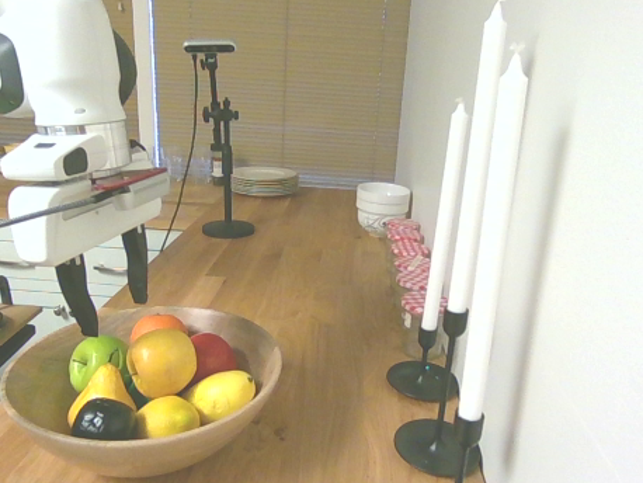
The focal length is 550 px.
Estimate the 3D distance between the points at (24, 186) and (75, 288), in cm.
11.6
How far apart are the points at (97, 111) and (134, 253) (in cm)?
18.0
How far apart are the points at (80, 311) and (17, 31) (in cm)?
27.7
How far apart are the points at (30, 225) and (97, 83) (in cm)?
14.9
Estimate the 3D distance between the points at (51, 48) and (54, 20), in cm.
2.4
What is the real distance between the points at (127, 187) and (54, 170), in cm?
12.6
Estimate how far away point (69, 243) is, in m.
0.534
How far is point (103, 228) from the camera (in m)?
0.578
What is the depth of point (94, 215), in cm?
56.5
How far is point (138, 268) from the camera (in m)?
0.652
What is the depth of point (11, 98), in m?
0.540
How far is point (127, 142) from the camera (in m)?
0.569
